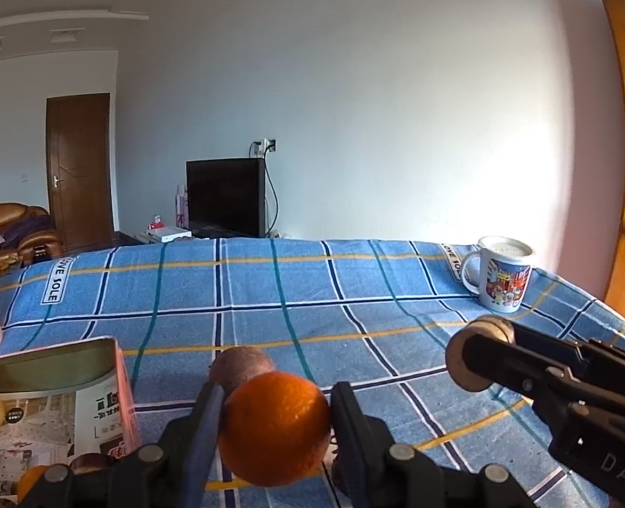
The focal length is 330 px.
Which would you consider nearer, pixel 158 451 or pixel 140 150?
pixel 158 451

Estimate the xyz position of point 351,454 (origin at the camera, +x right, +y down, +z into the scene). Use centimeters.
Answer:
(1.2, 5.5, 7.8)

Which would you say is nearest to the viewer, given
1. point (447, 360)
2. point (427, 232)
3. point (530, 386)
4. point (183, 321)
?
point (530, 386)

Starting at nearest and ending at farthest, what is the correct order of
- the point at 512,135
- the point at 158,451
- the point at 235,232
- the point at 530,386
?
the point at 158,451 → the point at 530,386 → the point at 512,135 → the point at 235,232

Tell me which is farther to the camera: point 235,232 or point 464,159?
point 235,232

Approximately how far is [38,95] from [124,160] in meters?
1.567

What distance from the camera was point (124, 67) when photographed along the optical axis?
10.094 feet

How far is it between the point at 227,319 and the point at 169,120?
107.50 inches

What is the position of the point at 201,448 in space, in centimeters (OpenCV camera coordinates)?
(-3.0, 5.2, 7.4)

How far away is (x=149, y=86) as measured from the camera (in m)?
2.689

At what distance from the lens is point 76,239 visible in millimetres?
3434

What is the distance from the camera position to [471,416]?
0.720 feet

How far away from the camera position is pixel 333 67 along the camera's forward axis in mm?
1406

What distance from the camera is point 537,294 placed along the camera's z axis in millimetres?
443

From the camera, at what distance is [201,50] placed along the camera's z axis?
2.048 meters

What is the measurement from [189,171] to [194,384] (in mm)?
2056

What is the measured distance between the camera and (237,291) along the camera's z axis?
39.6 centimetres

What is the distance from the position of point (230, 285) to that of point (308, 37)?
158.8 centimetres

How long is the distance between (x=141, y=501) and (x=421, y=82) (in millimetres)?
1446

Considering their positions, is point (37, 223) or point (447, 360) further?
point (37, 223)

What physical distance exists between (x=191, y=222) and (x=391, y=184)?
1.417 metres

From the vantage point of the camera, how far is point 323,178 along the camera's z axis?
62.41 inches

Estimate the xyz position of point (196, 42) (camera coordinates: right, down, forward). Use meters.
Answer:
(-0.835, -1.723, 2.075)
